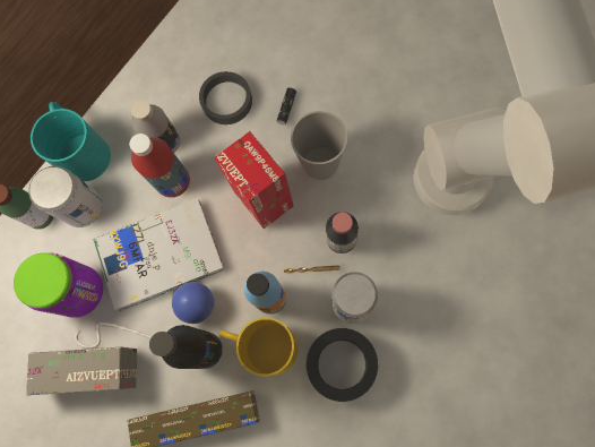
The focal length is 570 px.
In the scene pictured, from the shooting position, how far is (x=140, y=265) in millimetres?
944

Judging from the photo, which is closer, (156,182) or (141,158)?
(141,158)

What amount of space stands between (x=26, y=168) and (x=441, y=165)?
3.040 feet

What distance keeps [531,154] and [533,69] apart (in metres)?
0.084

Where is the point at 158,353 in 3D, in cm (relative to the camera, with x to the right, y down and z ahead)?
(-16.9, 15.9, 69.7)

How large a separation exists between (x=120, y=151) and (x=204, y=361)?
422mm

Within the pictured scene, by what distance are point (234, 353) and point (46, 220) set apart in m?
0.394

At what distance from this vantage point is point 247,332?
2.830ft

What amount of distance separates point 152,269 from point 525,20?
66.6cm

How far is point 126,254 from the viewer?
951 millimetres

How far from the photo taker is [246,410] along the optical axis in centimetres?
85.7

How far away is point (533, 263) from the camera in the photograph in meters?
0.921

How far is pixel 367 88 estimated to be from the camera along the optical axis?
102.0 cm

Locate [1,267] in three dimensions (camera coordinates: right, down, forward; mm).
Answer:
(-501, 75, 981)

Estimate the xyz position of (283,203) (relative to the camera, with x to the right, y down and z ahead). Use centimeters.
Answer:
(-2.3, -3.3, 91.9)

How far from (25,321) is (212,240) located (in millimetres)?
337

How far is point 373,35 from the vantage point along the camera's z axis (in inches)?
41.16

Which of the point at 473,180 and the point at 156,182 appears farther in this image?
the point at 156,182

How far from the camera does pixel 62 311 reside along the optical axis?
2.873 ft

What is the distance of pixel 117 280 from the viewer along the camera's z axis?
3.086 ft
